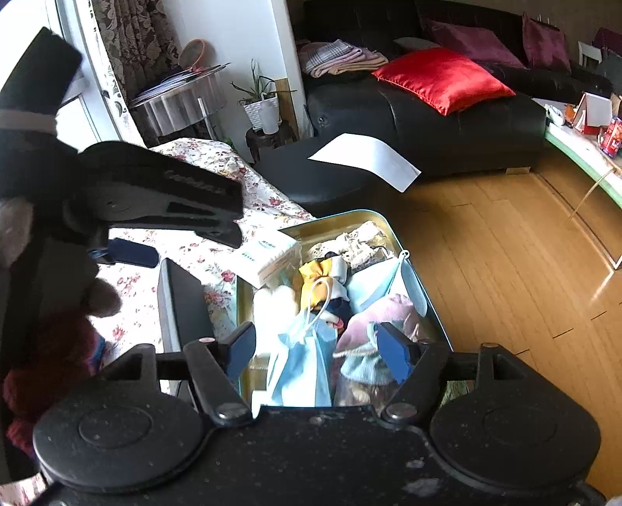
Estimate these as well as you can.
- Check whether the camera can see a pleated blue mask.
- yes
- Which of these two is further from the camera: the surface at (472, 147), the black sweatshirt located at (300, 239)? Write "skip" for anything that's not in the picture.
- skip
